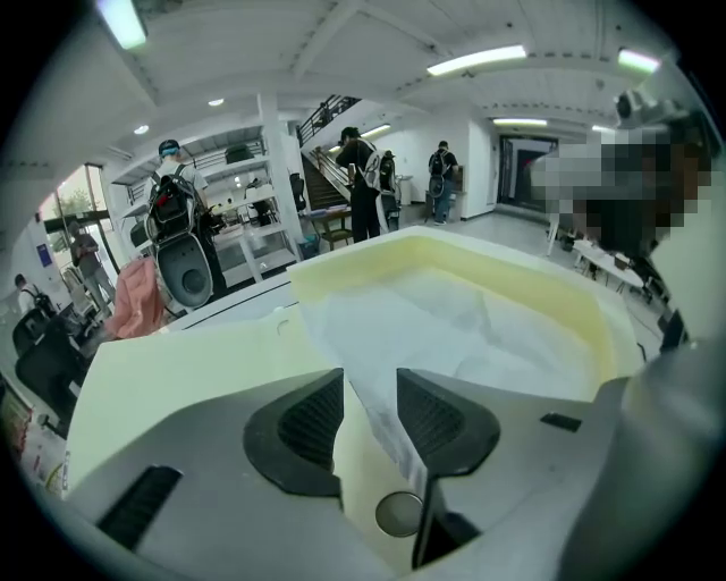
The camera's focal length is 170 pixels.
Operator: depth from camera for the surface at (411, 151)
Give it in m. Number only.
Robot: 3.87
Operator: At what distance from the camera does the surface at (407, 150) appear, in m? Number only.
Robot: 3.93
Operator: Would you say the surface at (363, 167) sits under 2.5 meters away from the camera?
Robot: Yes.
